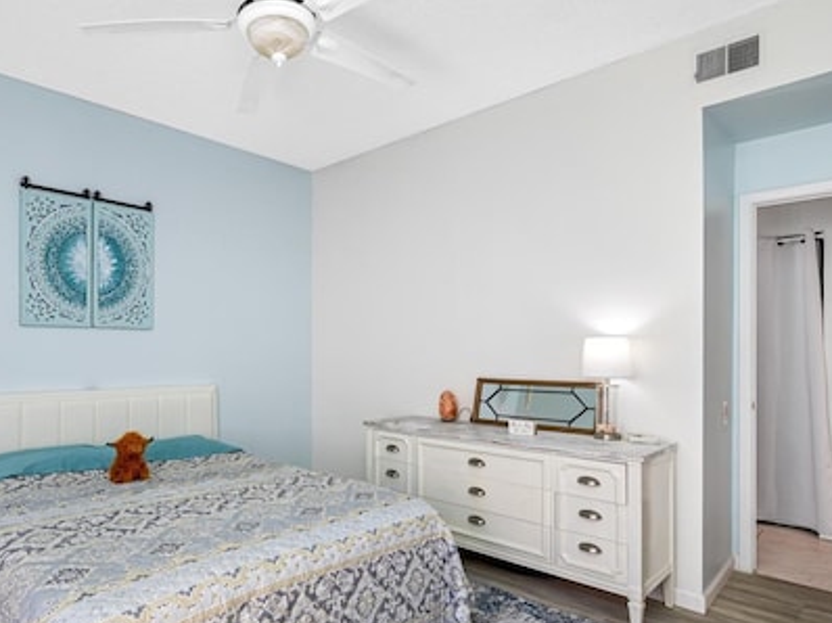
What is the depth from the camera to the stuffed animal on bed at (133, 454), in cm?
294.2
